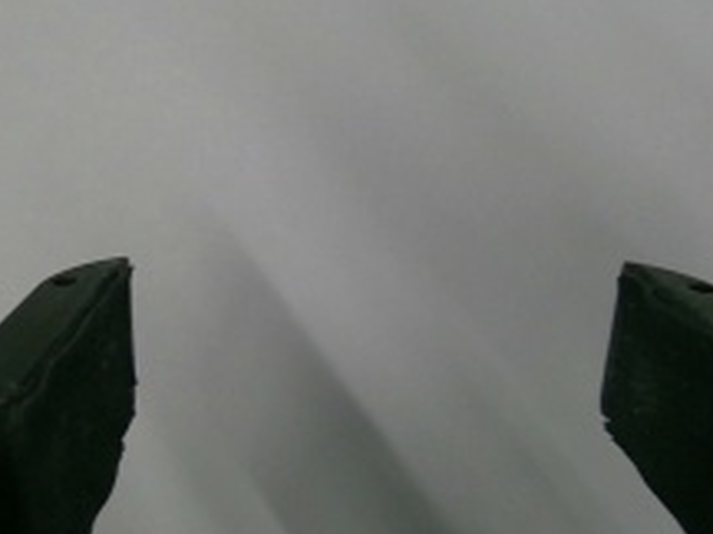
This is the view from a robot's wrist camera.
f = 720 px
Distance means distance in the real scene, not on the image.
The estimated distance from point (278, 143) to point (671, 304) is 3.3 inches.
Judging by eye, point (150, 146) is 5.8 inches from the camera.
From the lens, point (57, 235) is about 5.6 inches away.
